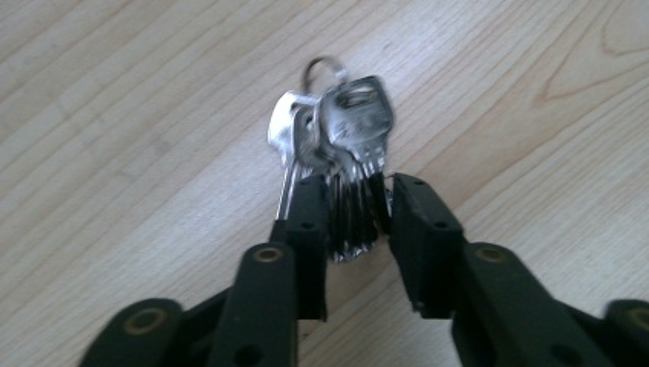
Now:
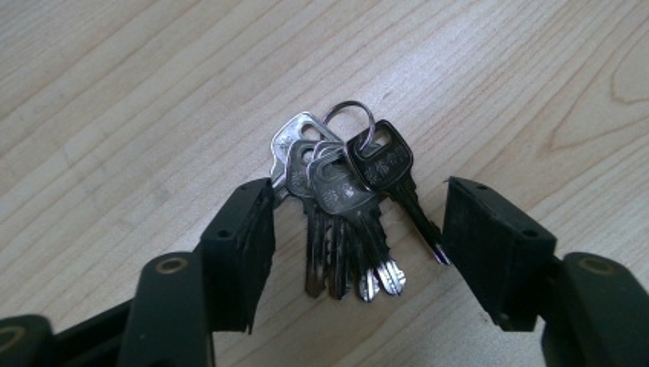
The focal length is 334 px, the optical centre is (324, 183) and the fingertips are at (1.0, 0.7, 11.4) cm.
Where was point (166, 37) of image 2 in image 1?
out of view
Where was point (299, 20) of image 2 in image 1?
out of view
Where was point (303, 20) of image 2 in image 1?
out of view
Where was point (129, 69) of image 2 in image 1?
[125, 19]
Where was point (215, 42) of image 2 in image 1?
out of view
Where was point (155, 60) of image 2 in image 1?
[152, 10]
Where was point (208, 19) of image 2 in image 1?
out of view
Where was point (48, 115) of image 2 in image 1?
[40, 66]
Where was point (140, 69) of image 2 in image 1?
[136, 19]
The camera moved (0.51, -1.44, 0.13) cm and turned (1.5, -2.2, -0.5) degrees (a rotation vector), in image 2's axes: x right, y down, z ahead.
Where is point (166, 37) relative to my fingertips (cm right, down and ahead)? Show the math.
Same point in image 1: out of view, so can't triangulate
Depth by eye ≈ 12.0 cm
Right of the camera = (x - centre x) × depth / focal length = (166 - 324) × 12.0 / 334 = -5.7 cm
Down from the camera = (y - centre y) × depth / focal length = (37 - 183) × 12.0 / 334 = -5.2 cm
From the fingertips = (right, down, depth) - fingertips = (-5.7, -5.2, 12.0) - (1.0, 0.7, 11.4) = (-6.7, -5.9, 0.6) cm
Between the fingers? no
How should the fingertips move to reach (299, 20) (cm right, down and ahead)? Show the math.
Same point in image 1: out of view, so can't triangulate
Depth by eye ≈ 11.9 cm
Right of the camera = (x - centre x) × depth / focal length = (299 - 324) × 11.9 / 334 = -0.9 cm
Down from the camera = (y - centre y) × depth / focal length = (20 - 183) × 11.9 / 334 = -5.8 cm
From the fingertips = (right, down, depth) - fingertips = (-0.9, -5.8, 11.9) - (1.0, 0.7, 11.4) = (-1.9, -6.5, 0.5) cm
Between the fingers? no
